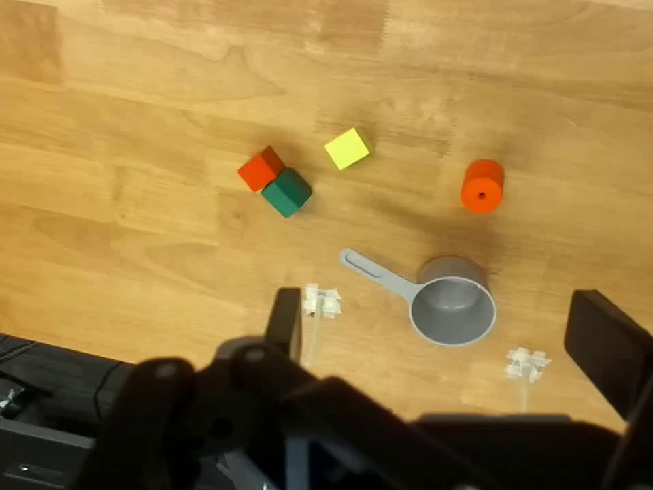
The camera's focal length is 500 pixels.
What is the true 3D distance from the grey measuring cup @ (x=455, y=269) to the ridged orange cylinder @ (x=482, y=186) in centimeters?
about 9.5 centimeters
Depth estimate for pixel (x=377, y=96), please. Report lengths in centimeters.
about 47.5 centimeters
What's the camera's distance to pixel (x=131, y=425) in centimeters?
about 9.2 centimeters
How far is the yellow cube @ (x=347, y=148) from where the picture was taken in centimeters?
about 47.4 centimeters
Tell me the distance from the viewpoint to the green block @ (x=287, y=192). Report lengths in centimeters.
about 49.9 centimeters
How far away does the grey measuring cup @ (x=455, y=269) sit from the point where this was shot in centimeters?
about 50.3 centimeters
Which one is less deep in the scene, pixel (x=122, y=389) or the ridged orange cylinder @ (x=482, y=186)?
pixel (x=122, y=389)
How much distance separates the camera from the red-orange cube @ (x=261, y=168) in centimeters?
about 49.4 centimeters
